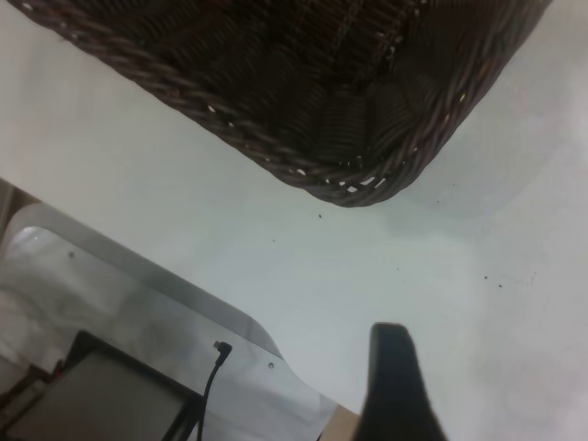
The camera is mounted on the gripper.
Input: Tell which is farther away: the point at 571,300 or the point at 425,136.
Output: The point at 571,300.
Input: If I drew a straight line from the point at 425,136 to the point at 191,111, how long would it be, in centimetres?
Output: Around 10 cm.
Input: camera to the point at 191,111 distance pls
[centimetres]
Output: Around 24 cm.
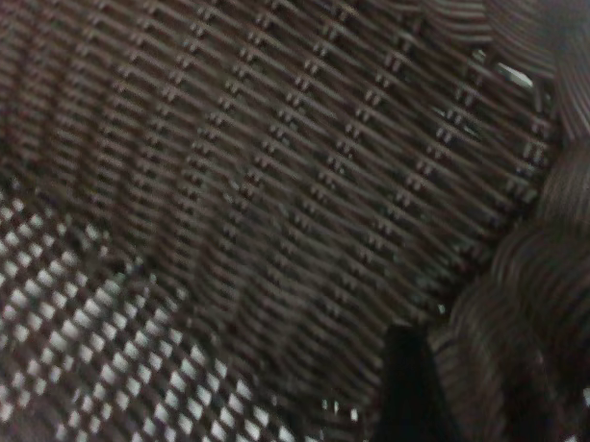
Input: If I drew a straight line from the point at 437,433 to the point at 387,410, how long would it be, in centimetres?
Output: Around 1 cm.
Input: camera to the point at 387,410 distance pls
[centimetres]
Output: Around 9 cm.
